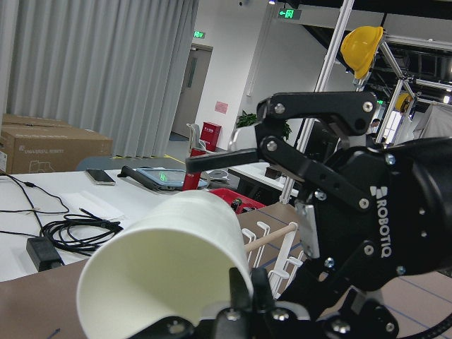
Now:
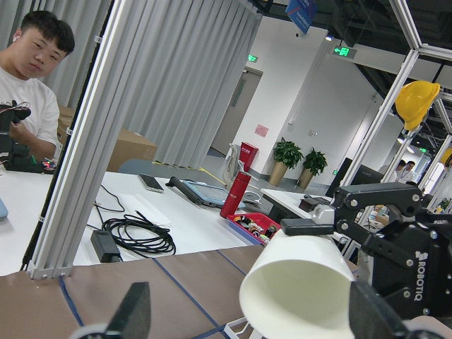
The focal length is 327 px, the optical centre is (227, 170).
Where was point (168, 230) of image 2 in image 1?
[118, 223]
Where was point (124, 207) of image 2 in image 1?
[68, 208]
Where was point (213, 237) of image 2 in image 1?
hidden
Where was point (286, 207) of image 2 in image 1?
[252, 178]
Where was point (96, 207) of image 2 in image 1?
[34, 213]
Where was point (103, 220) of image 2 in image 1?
[42, 225]
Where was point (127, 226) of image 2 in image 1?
[71, 227]
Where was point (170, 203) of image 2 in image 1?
[123, 194]
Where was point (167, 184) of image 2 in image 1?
[119, 175]
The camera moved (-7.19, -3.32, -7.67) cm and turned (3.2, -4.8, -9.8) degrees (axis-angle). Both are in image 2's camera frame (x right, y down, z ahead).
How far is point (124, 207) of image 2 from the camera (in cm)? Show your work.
Match in image 1: (68, 208)
Lens distortion: small
Corrected for the turn = (68, 208) rotated by (-3.2, 4.8, 9.8) degrees = (94, 200)
Parallax in x = 94 - 124 = -30 px
Pixels from centre = 94 - 227 = -133 px
Depth = (focal length * move right - pixels from centre * move ahead) / parallax = (327 * (-7.19) - (-133) * (-7.67)) / (-30) = (-2351.13 - 1020.11) / (-30) = -3371.24 / (-30) = 112.4 cm
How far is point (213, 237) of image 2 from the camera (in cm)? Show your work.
Match in image 1: hidden, so can't triangulate
Depth by eye ≈ 124.1 cm
